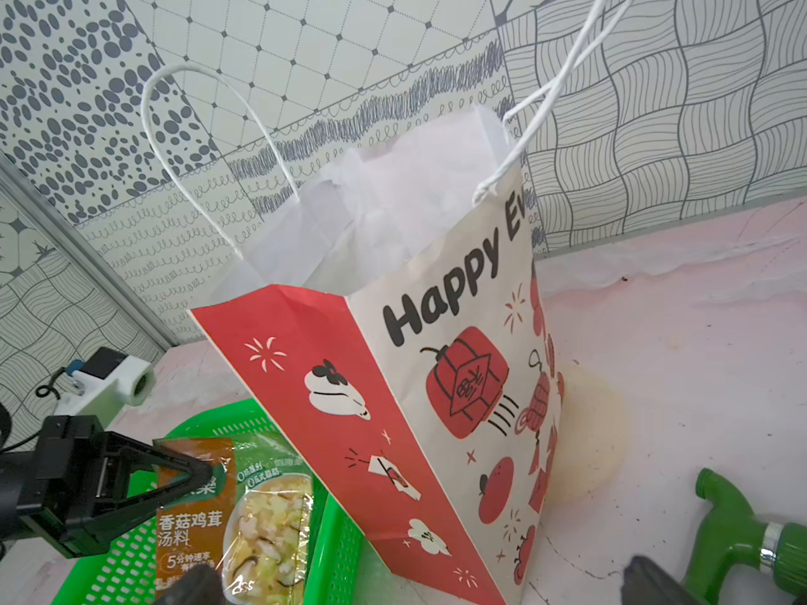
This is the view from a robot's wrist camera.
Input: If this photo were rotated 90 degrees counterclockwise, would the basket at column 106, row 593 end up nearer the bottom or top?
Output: bottom
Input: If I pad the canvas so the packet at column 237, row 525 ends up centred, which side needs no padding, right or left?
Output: right
